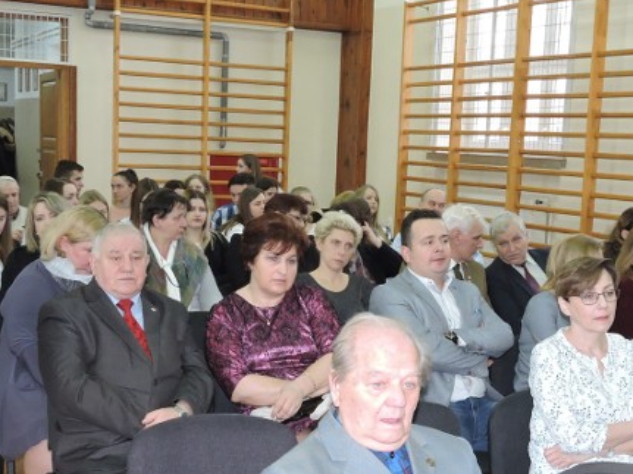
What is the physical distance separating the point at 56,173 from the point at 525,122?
12.4ft

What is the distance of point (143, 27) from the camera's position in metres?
10.3

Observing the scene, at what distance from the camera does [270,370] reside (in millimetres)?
3579

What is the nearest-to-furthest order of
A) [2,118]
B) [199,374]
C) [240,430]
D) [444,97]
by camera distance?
[240,430]
[199,374]
[444,97]
[2,118]

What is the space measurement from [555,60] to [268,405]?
5.66m

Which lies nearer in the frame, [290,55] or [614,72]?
[614,72]

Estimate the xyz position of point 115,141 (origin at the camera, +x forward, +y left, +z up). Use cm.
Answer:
(1008, 190, 89)

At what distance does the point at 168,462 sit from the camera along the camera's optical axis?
2.68 metres

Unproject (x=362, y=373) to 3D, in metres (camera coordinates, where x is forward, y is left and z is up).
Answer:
(2.03, -0.09, -0.27)

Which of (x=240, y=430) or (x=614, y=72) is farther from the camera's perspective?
(x=614, y=72)

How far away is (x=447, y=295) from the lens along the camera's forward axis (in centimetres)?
414

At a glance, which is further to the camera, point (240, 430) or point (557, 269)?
point (557, 269)

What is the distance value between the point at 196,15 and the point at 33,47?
1569 millimetres

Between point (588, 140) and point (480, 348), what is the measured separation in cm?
416

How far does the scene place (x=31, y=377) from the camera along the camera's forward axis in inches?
149

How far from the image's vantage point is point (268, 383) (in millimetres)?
3465

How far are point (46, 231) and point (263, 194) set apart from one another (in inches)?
96.3

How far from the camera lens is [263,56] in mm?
10825

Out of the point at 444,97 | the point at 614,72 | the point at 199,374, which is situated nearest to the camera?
the point at 199,374

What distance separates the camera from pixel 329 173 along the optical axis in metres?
11.3

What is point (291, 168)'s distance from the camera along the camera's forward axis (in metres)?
11.1

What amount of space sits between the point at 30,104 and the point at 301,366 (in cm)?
835

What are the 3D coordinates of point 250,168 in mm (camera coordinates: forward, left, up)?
(8697, 540, 562)
